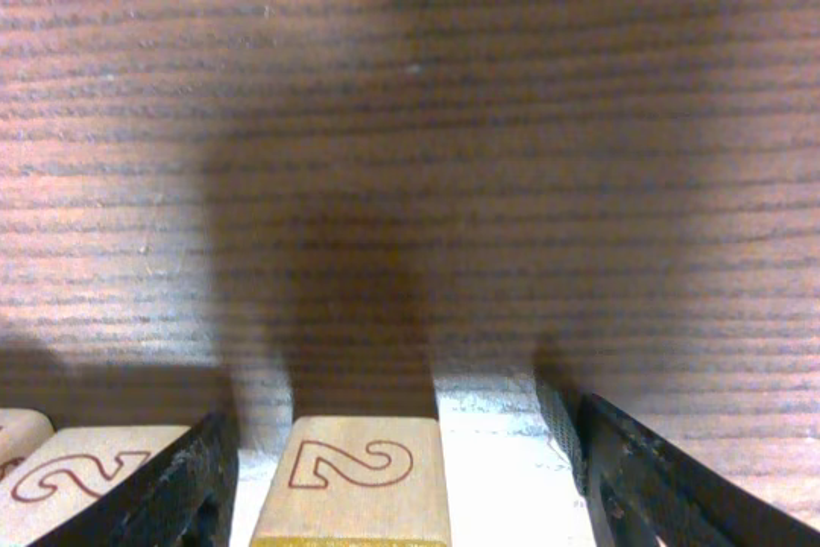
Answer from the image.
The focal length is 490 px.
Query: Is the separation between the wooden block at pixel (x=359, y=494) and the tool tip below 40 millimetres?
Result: yes
